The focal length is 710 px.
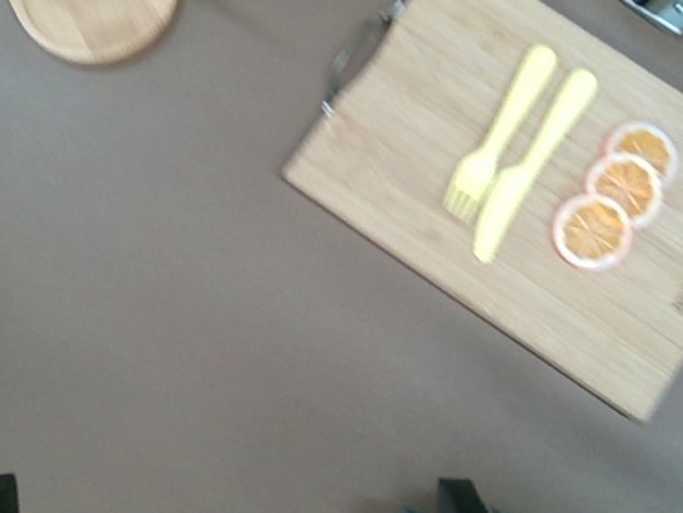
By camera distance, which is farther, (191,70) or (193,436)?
(191,70)

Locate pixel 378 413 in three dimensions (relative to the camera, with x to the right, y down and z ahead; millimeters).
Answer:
(27, 119, 548)

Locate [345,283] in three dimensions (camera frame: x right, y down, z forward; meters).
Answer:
(0.002, 0.021, 0.558)

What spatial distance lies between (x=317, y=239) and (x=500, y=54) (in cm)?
20.8

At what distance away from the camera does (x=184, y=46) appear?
571 millimetres

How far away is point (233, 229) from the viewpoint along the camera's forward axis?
55.5 centimetres

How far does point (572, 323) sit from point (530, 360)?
4.2 centimetres

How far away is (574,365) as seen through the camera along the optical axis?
0.55m

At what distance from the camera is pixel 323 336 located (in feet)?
1.81

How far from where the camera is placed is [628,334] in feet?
1.84

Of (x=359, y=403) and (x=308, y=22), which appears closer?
(x=359, y=403)

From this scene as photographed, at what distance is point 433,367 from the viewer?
0.56 meters

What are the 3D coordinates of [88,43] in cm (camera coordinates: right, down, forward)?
(-20.4, -17.2, 55.3)

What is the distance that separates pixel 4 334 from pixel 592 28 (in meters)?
0.53

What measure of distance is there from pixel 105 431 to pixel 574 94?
0.45 metres

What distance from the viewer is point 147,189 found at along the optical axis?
552mm

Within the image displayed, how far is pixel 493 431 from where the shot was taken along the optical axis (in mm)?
555

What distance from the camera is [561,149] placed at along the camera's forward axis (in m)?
0.57

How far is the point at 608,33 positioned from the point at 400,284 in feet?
0.90

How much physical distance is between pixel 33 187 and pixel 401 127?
0.29 m
